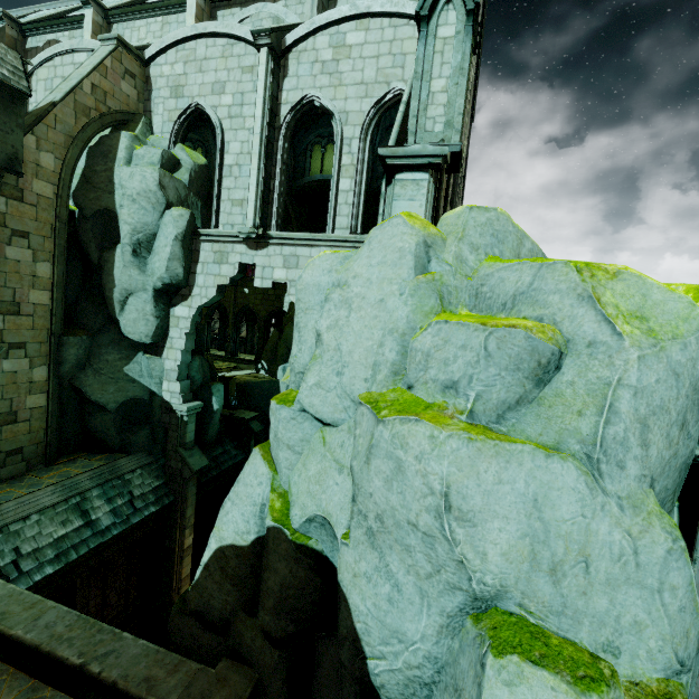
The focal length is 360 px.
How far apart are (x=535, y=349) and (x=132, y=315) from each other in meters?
13.4

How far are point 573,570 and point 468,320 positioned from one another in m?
2.71

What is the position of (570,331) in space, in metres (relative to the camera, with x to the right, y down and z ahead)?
(2.49, -0.20, 4.01)

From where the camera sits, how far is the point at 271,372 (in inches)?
1061

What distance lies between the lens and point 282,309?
3011cm

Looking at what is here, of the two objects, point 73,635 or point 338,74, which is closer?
point 73,635

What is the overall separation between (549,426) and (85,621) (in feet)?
27.5

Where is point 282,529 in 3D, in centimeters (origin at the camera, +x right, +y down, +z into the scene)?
(-111, 298, 596)

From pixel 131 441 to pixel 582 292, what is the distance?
14936mm

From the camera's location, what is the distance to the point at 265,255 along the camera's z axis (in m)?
12.3

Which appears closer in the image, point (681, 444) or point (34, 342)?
point (681, 444)

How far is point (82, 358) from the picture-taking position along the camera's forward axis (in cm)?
1238

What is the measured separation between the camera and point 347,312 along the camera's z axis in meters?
5.89

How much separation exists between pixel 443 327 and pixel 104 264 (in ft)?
42.2

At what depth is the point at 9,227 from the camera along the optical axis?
403 inches

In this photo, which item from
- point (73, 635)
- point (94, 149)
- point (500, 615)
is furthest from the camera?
point (94, 149)

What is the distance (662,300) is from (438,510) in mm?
3368

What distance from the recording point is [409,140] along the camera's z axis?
6.35m

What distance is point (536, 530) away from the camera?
344 cm

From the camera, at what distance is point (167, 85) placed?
13.4 m

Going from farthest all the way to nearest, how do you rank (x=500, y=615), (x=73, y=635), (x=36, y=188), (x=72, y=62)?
(x=72, y=62), (x=36, y=188), (x=73, y=635), (x=500, y=615)

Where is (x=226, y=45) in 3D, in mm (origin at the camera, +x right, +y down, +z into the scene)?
(-4353, -10770, 12624)
